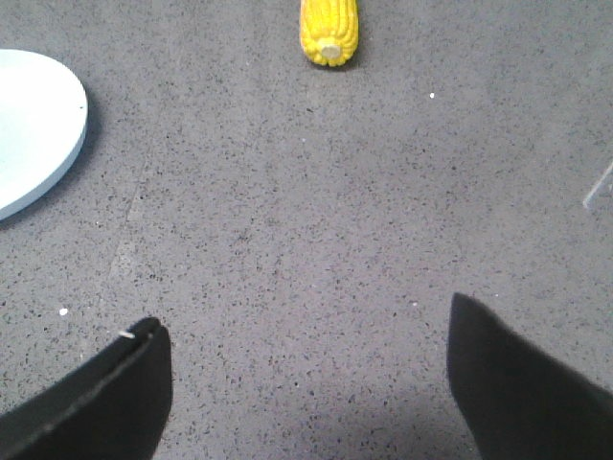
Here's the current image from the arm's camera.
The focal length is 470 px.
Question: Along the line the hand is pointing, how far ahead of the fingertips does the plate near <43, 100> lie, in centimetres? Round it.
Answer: 31 cm.

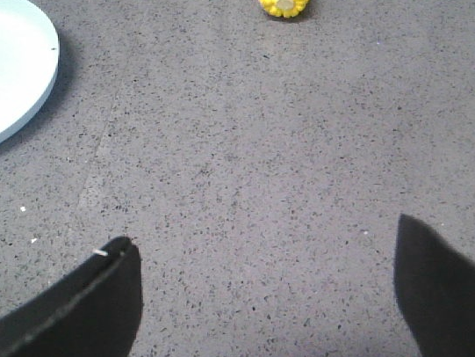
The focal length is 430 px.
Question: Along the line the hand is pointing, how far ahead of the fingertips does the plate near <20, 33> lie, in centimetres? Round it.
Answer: 32 cm.

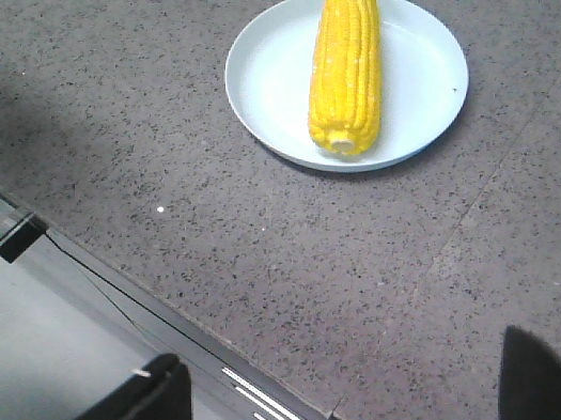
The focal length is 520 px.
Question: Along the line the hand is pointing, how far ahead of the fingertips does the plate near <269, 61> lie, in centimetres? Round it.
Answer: 35 cm.

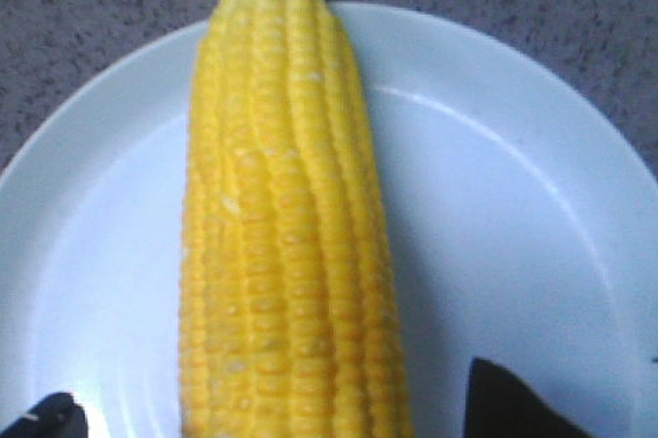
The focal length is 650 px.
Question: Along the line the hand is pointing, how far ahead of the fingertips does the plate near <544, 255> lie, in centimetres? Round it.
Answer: 6 cm.

